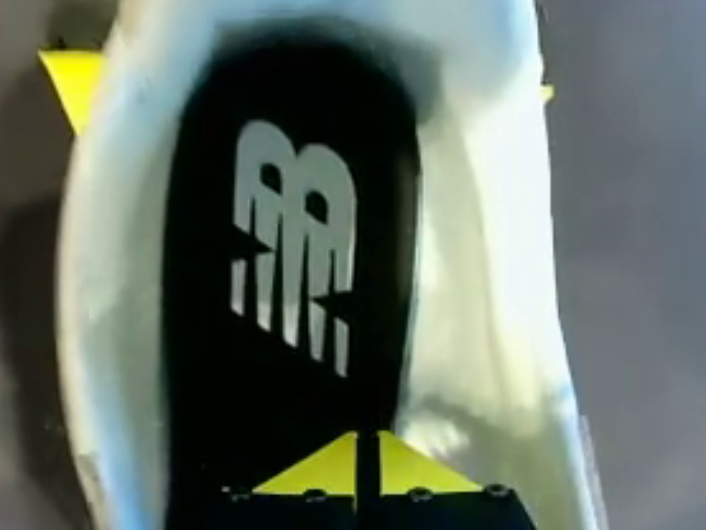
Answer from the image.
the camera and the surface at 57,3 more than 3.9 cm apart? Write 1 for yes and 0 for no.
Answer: 1
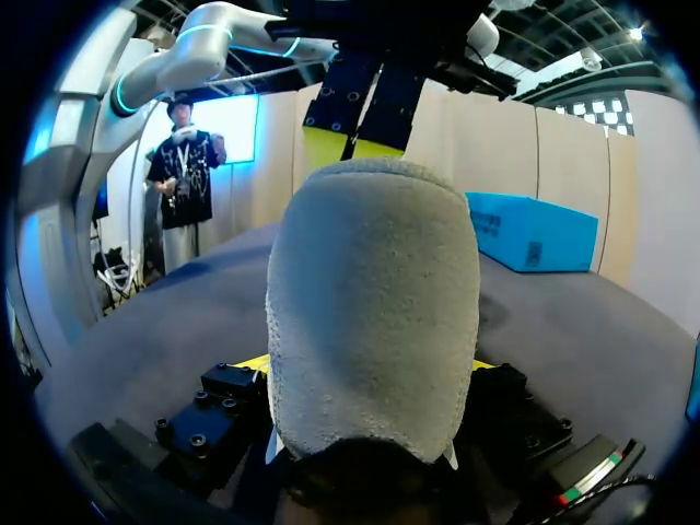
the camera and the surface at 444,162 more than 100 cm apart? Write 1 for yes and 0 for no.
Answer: 1
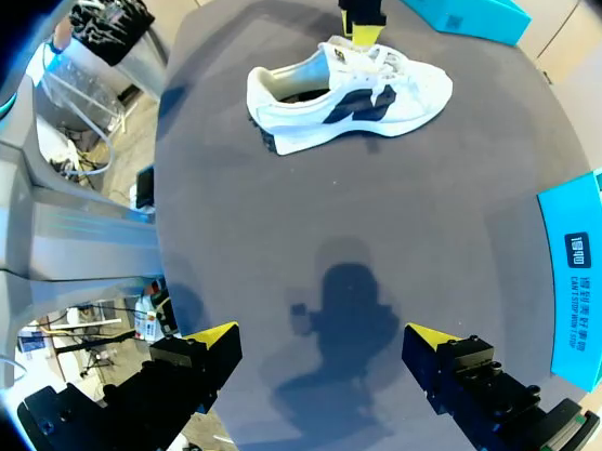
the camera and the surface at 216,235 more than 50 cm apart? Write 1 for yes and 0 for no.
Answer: 0
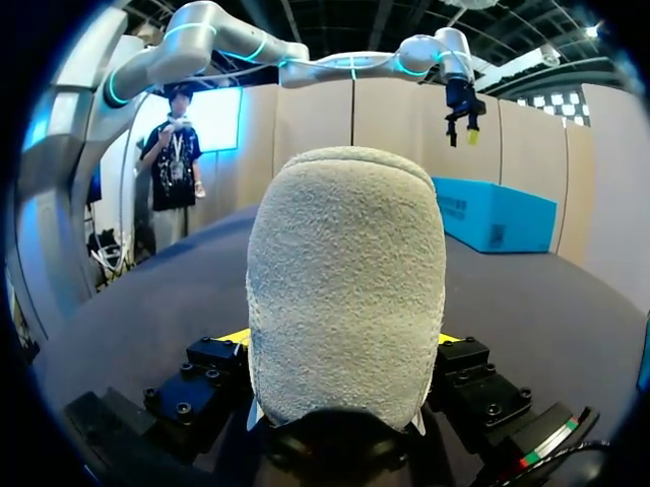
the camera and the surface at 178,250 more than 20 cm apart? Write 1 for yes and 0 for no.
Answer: 1
